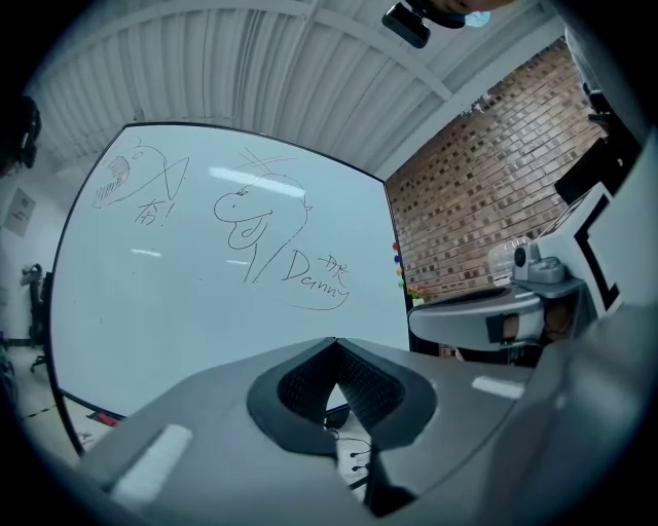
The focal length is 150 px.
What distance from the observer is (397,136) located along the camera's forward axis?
1395mm

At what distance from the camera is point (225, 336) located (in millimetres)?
272

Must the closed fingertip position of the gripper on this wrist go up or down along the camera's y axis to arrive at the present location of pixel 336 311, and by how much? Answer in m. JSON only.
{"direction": "down", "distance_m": 0.083}

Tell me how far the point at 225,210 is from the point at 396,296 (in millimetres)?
606

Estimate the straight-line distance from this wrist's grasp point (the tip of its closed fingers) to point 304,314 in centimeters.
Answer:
28.2

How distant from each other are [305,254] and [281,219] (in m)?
0.12

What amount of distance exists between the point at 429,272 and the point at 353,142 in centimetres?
160.7

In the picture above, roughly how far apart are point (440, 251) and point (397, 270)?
2.426 ft

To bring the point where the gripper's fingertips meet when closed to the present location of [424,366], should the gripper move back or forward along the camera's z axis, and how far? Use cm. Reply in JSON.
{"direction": "back", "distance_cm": 5.5}

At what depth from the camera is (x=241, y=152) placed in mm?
388

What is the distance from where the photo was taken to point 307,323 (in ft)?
1.21

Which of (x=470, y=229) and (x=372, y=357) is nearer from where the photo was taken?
(x=372, y=357)

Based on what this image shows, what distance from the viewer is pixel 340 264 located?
46.1 cm

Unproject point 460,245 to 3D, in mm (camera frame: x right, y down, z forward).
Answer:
(899, -122, 903)

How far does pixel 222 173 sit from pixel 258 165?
0.364 feet

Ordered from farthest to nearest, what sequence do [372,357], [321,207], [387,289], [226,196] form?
[387,289] → [321,207] → [226,196] → [372,357]

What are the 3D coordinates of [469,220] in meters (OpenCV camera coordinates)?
(0.935, -0.287, 0.832)

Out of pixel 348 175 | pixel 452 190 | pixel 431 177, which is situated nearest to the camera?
pixel 348 175

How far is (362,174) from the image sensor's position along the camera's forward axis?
64.5cm

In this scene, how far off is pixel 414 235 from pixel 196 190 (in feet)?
4.73

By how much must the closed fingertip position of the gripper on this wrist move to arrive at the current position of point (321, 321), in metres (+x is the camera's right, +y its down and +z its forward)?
(-0.034, 0.099, 0.276)

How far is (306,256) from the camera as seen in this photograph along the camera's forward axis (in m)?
0.41

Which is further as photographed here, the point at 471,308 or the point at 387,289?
the point at 387,289

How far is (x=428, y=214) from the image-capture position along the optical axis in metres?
1.13

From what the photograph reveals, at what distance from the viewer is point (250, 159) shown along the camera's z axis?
0.40 m

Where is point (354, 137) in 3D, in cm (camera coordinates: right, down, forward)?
(25.2, -140.0, 144.6)

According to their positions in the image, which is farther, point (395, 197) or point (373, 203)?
point (395, 197)
